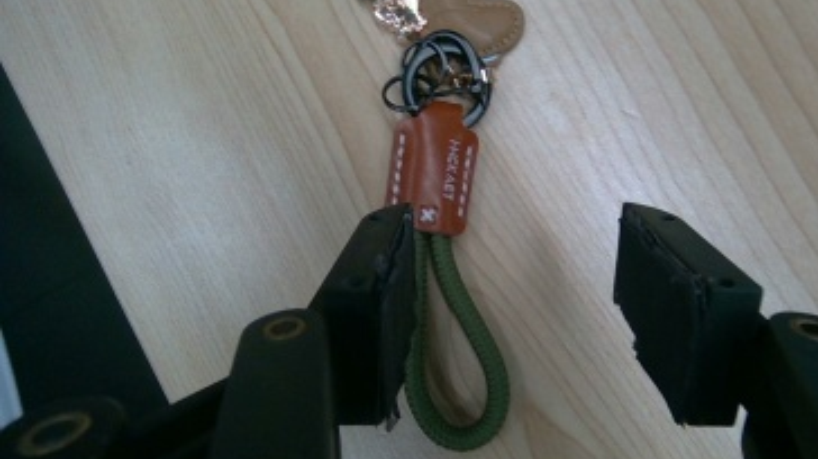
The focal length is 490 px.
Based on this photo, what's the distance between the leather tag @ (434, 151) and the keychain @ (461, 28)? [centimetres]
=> 4.2
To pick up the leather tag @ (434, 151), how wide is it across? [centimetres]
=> 2.4
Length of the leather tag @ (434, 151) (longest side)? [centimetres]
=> 3.8
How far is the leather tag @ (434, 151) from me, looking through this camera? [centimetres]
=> 14.4
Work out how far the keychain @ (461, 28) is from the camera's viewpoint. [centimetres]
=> 15.3
